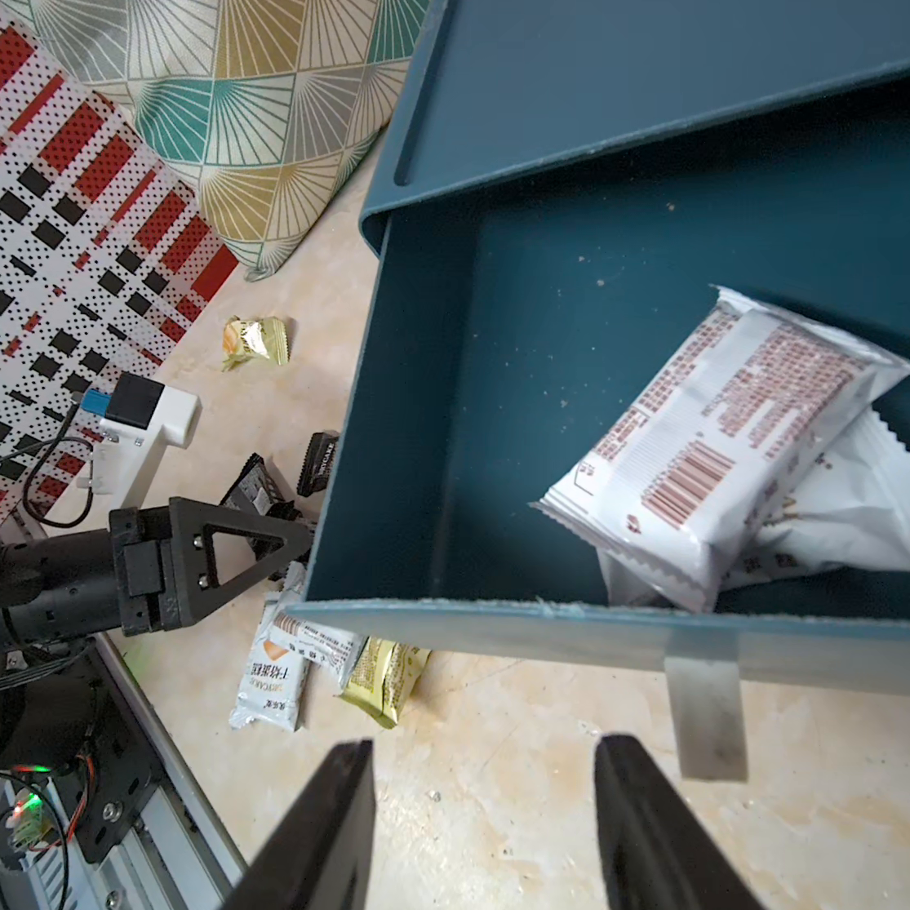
From the camera's view, which side of the gripper, right or left, is the same side the yellow packet at pixel [376, 690] is on?
Left
If a tag for the gripper must sit beside it facing the white cookie packet at pixel [273, 673], should it go on the gripper's right or left side?
Left
